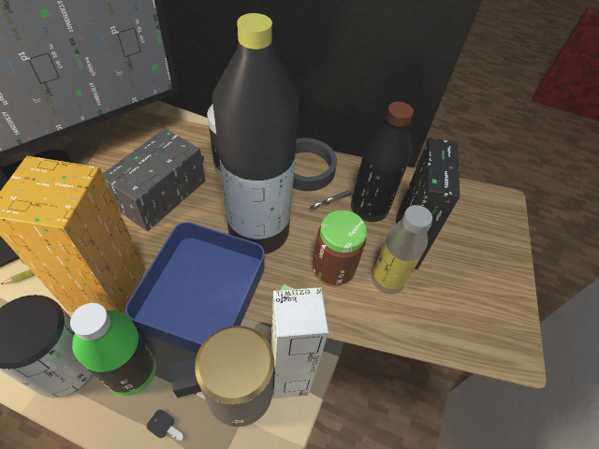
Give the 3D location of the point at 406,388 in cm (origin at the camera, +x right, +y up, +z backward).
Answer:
(31.2, -47.8, -125.1)

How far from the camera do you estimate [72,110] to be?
0.560m

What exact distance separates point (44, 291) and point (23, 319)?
14.8cm

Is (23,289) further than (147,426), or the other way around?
(23,289)

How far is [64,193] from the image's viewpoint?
0.391 m

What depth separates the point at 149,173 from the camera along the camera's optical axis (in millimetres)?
578

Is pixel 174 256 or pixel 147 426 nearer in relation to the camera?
pixel 147 426

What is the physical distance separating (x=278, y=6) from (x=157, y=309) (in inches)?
25.79

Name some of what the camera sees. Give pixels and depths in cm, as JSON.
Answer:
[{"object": "box", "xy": [434, 186], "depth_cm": 47.5}, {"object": "can", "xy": [39, 346], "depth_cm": 39.8}]

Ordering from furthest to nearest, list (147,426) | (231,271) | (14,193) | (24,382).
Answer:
1. (231,271)
2. (147,426)
3. (24,382)
4. (14,193)

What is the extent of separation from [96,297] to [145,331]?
0.227 feet

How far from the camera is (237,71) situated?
39.2 cm

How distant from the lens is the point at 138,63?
22.49 inches

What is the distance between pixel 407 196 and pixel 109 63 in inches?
16.75

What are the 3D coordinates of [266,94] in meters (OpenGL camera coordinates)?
(-0.031, 0.120, -0.399)

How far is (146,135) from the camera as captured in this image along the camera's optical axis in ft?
2.362

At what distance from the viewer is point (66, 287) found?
18.60 inches

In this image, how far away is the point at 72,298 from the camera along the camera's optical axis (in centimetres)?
49.7
